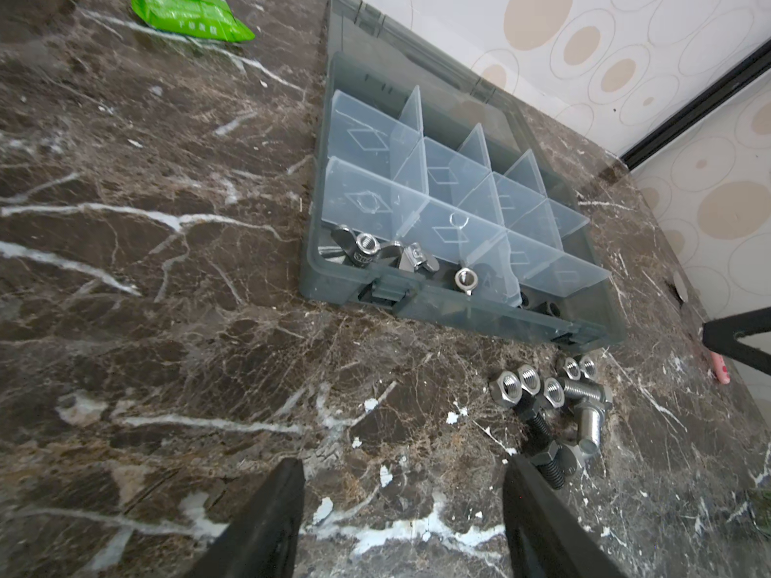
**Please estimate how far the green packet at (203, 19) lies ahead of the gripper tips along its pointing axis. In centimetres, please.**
Estimated 26.3 centimeters.

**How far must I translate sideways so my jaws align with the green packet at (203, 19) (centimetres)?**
Around 15.4 centimeters left.

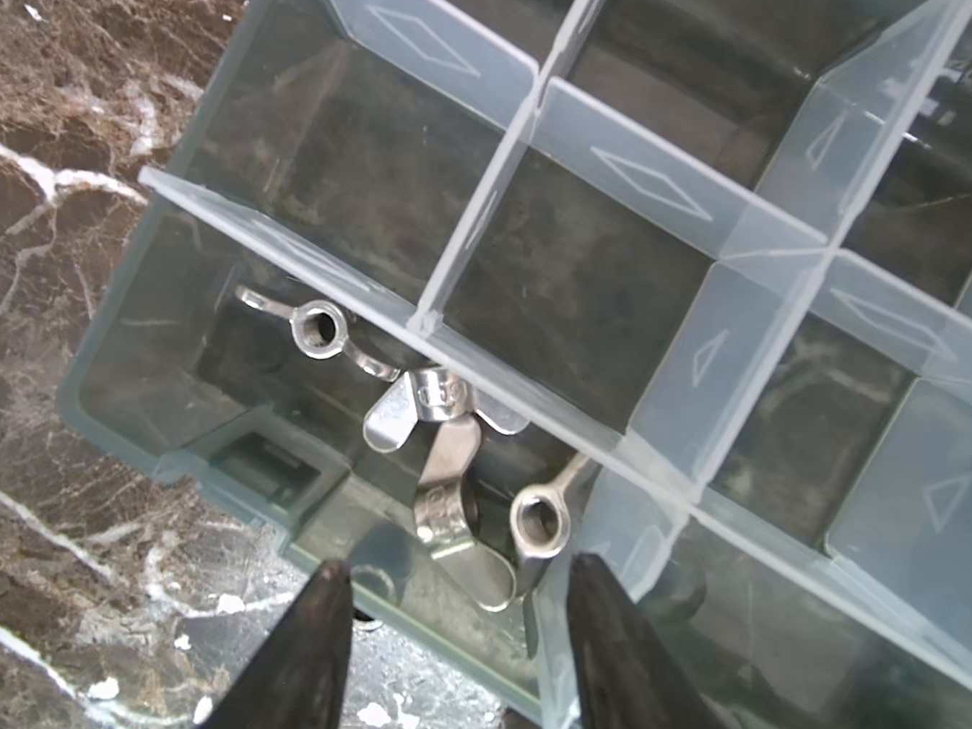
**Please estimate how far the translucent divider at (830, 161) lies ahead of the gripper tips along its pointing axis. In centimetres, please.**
Estimated 6.3 centimeters.

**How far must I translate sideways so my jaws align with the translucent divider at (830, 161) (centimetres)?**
Around 9.5 centimeters right.

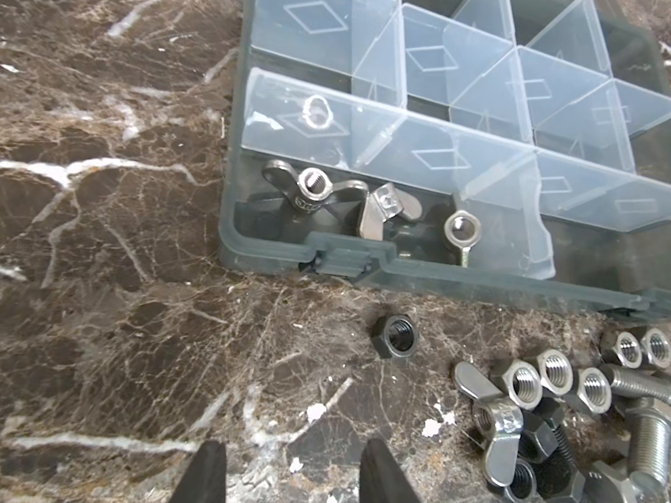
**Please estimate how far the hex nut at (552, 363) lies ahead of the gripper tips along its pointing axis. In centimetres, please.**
Estimated 11.0 centimeters.

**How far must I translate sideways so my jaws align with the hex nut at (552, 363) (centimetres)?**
Around 15.4 centimeters right.

